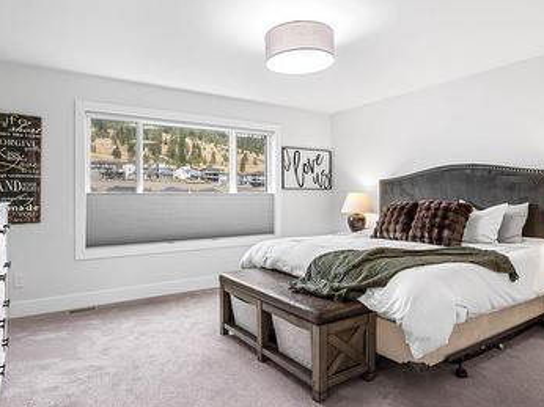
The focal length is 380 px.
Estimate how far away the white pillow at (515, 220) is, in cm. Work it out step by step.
Opposite edges: (519, 203), (508, 242)
Physical size ≈ 36.1 cm
Apparent size = √((519 - 508)² + (242 - 203)²) = 41 px
Depth = focal length · physical size / apparent size = 380 · 36.1 / 41 = 334.6 cm
